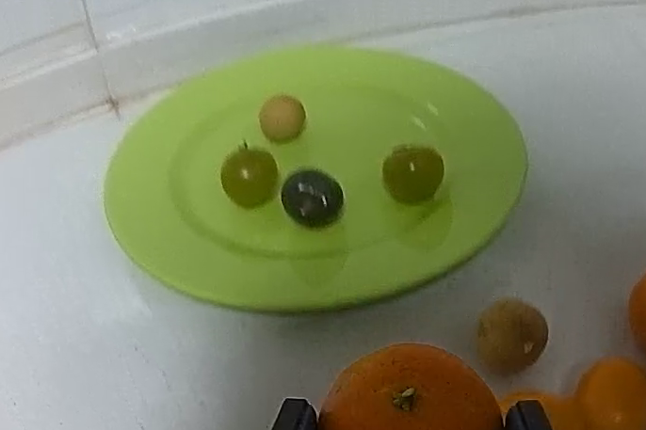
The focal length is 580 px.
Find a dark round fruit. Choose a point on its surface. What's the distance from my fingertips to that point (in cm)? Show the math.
Where the fingertips would meet: pixel (408, 416), depth ≈ 13.1 cm
Dark round fruit: pixel (310, 196), depth ≈ 25.5 cm
Forward = object depth − fingertip depth = 25.5 − 13.1 = 12.4 cm
Right of the fingertips ≈ -4.4 cm
Down from the fingertips ≈ -6.6 cm
Straight-line distance = √(forward² + right² + down²) = √(12.4² + (-4.4)² + (-6.6)²) = 14.7 cm
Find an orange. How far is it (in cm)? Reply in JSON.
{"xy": [409, 421], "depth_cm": 10.6}
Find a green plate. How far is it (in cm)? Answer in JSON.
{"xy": [169, 209], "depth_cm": 26.5}
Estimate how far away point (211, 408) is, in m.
0.208
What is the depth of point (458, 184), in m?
0.285
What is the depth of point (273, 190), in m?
0.277
